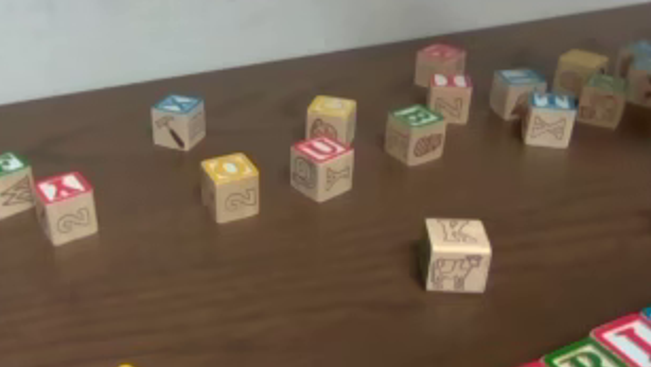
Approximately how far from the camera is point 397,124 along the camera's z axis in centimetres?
49.6

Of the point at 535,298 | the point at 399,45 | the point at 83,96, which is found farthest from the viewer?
the point at 399,45

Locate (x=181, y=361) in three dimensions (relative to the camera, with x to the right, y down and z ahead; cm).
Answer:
(-7.0, 8.6, 32.5)

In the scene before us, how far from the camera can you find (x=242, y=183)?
1.375 feet

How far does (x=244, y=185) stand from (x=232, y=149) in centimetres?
9.6

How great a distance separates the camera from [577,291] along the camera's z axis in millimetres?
391

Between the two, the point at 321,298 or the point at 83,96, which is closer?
the point at 321,298

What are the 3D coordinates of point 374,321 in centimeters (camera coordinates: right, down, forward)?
(2.3, 7.0, 36.0)

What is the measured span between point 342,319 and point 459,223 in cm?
8.2

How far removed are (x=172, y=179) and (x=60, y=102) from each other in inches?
6.86

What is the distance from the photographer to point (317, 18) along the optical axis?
66.4cm

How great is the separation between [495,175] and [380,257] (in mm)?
128

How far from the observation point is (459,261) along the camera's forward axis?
0.370 m

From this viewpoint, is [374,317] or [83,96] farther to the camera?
[83,96]

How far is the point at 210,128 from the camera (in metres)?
0.537

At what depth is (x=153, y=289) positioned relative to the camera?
1.214ft

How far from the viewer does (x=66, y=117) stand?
1.800ft

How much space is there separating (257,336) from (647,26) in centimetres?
60.4

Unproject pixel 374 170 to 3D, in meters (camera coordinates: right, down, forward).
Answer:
(0.031, -0.009, 0.491)

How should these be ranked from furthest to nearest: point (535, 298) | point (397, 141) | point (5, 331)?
point (397, 141)
point (535, 298)
point (5, 331)

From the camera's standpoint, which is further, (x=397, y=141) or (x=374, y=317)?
(x=397, y=141)

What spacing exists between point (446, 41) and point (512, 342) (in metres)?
0.431

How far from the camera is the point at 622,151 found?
0.529m
